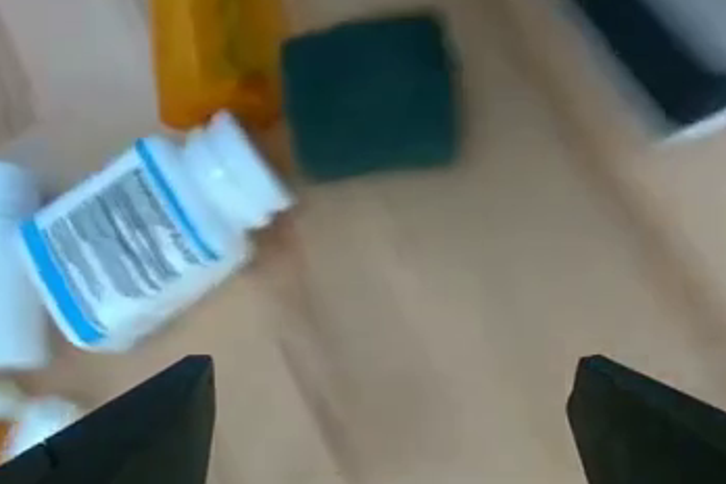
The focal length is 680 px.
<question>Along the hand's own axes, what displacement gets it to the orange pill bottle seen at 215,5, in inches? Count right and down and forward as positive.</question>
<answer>[-2.2, -2.5, 6.0]</answer>
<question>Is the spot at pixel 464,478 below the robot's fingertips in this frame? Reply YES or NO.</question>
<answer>YES</answer>
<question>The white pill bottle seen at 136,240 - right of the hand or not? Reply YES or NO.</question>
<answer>NO</answer>
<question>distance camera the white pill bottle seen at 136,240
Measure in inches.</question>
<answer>8.4</answer>
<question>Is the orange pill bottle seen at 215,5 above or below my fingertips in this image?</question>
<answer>above</answer>
